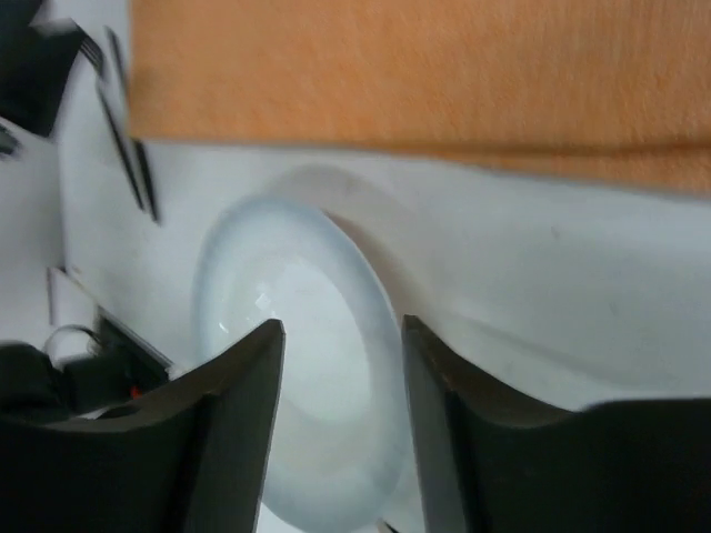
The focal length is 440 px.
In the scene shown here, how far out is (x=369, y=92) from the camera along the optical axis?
19.8 centimetres

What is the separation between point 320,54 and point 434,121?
76 millimetres

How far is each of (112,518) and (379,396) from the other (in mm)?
186

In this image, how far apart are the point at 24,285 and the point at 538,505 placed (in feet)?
2.615

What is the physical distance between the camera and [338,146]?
0.750 feet

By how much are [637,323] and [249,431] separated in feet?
0.422

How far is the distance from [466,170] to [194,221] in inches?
9.38

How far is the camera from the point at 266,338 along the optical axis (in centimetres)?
12.2

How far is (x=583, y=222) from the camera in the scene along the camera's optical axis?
0.505 feet

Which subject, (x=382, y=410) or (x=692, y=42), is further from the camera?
(x=382, y=410)

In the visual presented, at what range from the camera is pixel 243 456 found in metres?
0.098

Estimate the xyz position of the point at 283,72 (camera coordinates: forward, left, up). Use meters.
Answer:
(0.235, 0.040, 0.106)

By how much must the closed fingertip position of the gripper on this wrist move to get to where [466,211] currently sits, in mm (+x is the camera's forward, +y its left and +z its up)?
(36, -51, 44)

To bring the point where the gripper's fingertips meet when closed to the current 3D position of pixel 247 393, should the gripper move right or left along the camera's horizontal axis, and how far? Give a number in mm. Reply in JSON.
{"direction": "left", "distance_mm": 20}

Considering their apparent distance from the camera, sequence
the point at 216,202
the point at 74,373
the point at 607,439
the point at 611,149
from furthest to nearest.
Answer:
the point at 74,373
the point at 216,202
the point at 611,149
the point at 607,439

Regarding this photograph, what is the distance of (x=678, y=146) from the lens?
0.416 feet

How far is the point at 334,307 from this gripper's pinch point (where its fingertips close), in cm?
9.7

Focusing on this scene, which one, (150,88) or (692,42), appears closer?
(692,42)

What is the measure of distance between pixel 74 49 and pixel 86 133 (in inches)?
8.86

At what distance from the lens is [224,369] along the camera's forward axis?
0.096 metres

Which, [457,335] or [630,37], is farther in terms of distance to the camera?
[457,335]

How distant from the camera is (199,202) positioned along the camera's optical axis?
0.337m

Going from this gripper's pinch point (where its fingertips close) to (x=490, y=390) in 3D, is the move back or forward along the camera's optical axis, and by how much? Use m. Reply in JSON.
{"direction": "back", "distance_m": 0.066}

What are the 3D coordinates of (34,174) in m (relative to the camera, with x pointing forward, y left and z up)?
(0.625, 0.465, 0.137)

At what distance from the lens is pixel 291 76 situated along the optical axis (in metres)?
0.232

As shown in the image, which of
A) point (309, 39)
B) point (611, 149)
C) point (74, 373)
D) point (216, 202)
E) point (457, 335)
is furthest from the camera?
point (74, 373)

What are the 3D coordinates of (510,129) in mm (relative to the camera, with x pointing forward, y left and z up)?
(160, -56, 51)
